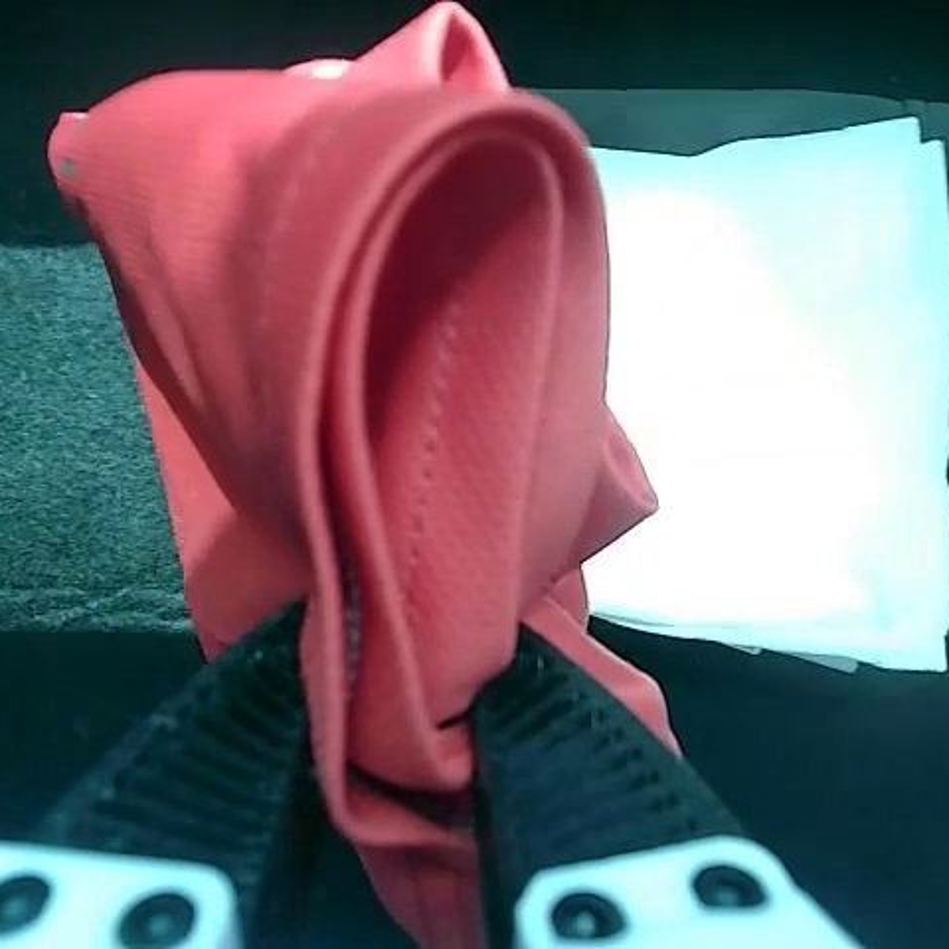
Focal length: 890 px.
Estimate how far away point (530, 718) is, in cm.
10.2
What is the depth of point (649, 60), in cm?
28.4
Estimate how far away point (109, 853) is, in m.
0.08
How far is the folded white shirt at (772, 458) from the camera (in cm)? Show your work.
Real size: about 15.9 cm
Opposite edges: (772, 139), (772, 647)
Apparent size = 647 - 139 = 508 px
Depth = focal length * real size / apparent size = 890 * 15.9 / 508 = 27.9 cm
